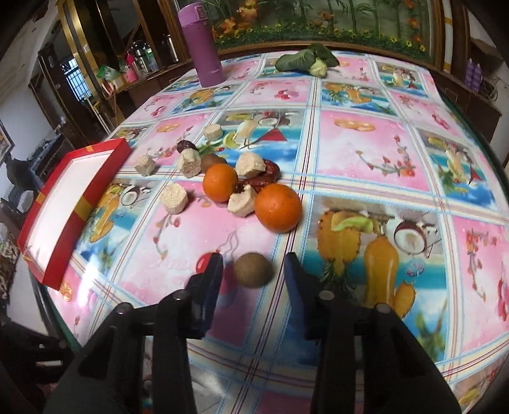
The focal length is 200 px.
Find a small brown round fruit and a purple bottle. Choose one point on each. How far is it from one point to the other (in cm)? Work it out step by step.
Small brown round fruit: pixel (253, 270), depth ≈ 11.3 cm
Purple bottle: pixel (202, 59), depth ≈ 33.9 cm
Gap in the image plane ≈ 39.4 cm
Depth gap = 33.9 − 11.3 = 22.6 cm
Straight-line distance = √(gap in the image plane² + depth gap²) = √(39.4² + 22.6²) = 45.4 cm
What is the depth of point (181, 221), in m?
0.167
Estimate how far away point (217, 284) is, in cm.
10.3
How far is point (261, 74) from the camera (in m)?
0.382
